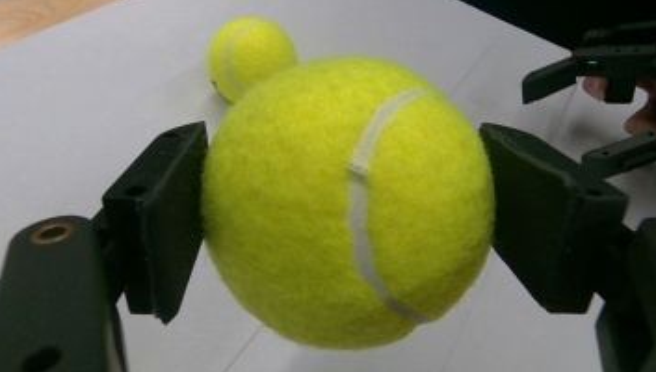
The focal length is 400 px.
### i need the depth for the spot at [636, 320]
(Unit: mm) Tell me briefly.
The estimated depth of the spot at [636, 320] from the camera is 72 millimetres.

### In this image, is the yellow tennis ball seen at [348, 201] over 55 millimetres away from the camera? Return a boolean.
True

### From the camera, how far is the spot at [361, 32] in mm? Tell me briefly.
The z-distance from the camera to the spot at [361, 32] is 409 millimetres.

